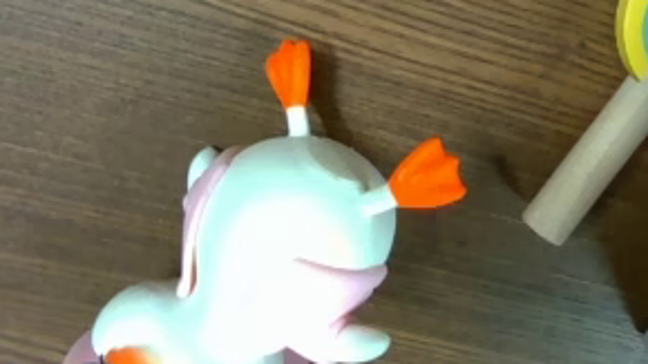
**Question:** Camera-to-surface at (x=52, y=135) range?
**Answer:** 23 centimetres

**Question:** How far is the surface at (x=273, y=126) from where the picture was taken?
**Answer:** 22 centimetres

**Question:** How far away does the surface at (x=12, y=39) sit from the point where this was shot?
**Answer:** 22 centimetres

